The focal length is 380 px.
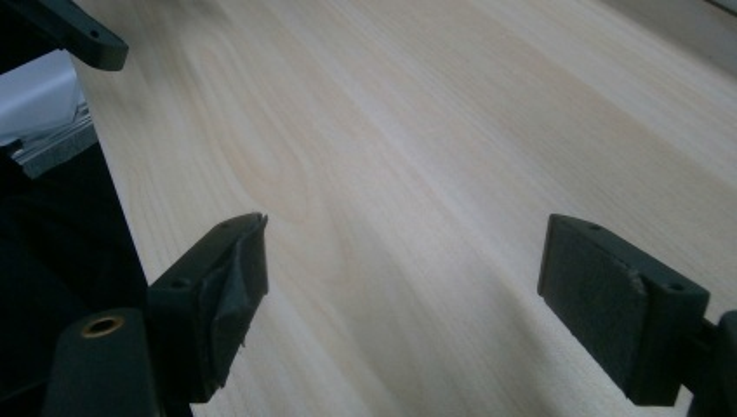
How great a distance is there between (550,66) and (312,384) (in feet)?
0.522

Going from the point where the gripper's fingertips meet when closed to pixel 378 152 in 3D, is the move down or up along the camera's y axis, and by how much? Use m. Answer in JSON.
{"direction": "up", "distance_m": 0.030}

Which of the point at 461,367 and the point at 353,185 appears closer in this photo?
the point at 461,367

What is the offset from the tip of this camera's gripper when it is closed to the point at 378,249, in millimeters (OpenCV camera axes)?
(-5, 8, 25)

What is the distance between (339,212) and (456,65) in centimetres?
8.8

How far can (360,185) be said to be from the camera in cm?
15.1

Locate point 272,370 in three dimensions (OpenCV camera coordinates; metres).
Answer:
(-0.031, 0.053, 0.124)

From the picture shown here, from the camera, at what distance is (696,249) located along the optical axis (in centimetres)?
12.2

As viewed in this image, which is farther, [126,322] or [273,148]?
[273,148]

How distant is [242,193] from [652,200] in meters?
0.154

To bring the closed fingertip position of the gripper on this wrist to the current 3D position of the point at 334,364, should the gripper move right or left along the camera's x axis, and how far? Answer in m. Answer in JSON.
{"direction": "left", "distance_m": 0.020}

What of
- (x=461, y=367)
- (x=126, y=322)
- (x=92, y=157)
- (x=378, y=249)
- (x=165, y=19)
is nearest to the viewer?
(x=126, y=322)

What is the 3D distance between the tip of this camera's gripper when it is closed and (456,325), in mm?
38

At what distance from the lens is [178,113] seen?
0.183 metres

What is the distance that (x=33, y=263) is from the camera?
25.2cm

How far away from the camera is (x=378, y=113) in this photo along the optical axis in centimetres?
16.6

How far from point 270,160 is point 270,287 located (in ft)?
0.183

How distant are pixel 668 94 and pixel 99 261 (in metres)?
0.338

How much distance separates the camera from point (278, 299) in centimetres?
13.4

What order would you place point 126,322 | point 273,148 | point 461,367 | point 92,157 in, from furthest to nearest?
point 92,157 → point 273,148 → point 461,367 → point 126,322

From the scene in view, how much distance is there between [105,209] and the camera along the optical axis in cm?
28.6

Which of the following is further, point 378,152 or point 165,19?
point 165,19

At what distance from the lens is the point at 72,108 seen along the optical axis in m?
0.994

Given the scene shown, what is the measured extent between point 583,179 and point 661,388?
0.292ft

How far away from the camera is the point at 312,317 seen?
5.11 inches

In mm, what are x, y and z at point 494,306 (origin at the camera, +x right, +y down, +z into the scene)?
(41, 32, 123)

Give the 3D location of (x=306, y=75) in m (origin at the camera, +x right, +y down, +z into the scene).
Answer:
(-0.029, -0.064, 0.182)
